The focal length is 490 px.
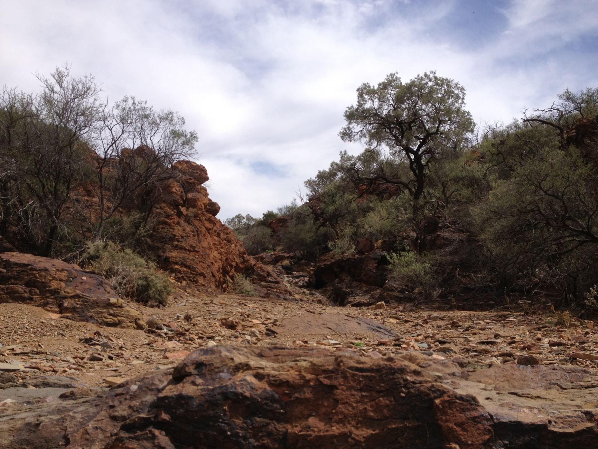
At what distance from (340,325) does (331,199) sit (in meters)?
18.6

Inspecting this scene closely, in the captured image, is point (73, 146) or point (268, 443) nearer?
point (268, 443)

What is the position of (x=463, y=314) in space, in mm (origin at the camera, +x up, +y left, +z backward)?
(-1921, -3503, -10359)

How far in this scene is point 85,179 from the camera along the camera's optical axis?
13.1 meters

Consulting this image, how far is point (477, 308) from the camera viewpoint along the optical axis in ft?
38.4

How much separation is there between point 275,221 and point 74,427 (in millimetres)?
30664

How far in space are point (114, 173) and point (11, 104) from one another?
9.64 feet

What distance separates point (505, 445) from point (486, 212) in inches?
443

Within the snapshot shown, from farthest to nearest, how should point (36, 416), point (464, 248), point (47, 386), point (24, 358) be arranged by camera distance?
point (464, 248) → point (24, 358) → point (47, 386) → point (36, 416)

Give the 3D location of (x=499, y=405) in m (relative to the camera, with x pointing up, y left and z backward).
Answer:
(-1.05, -1.16, -2.83)

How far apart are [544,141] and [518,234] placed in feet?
33.9

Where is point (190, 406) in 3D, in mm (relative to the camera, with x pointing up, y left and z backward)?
(-925, 552, -2482)

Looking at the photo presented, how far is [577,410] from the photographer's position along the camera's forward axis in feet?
9.04

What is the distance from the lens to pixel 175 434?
96.3 inches

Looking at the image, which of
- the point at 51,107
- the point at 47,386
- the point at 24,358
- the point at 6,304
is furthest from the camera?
the point at 51,107

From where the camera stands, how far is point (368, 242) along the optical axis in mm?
18078

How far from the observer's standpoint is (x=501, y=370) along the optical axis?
12.7ft

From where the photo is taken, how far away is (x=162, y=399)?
2.54m

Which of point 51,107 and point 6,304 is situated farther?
point 51,107

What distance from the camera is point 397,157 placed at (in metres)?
23.8

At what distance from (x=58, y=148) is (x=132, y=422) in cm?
1064

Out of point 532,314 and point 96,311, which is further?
point 532,314

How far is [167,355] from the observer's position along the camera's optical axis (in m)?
5.62
